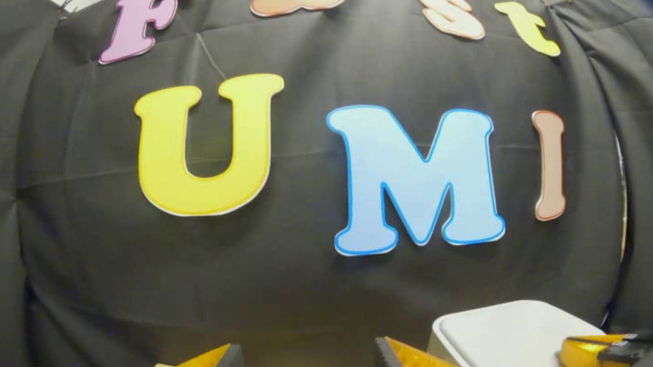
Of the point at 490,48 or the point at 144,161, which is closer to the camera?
the point at 144,161

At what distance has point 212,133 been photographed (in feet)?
2.017

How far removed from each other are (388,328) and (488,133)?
1.873ft

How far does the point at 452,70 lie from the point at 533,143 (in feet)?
1.026

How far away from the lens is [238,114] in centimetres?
61.5

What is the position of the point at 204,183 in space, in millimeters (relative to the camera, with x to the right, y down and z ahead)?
(-258, -5, 575)

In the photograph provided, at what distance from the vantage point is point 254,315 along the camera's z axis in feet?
1.780

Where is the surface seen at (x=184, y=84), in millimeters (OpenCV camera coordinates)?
(-352, -299, 634)

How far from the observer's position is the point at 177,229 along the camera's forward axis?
0.556 m

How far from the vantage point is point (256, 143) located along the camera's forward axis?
602 mm

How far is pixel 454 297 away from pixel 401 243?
203 millimetres

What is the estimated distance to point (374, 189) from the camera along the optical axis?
1.915 ft

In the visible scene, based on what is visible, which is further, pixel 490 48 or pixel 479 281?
pixel 490 48

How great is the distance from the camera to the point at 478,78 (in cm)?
66.7

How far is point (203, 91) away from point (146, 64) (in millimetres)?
236

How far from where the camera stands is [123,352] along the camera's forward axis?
502 mm

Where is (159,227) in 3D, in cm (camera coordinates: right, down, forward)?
(-36.8, 10.3, 55.2)

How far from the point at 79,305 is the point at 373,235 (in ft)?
2.669

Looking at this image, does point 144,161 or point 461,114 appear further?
point 461,114

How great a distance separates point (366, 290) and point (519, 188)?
1.562 ft

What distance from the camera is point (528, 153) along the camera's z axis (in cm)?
62.9
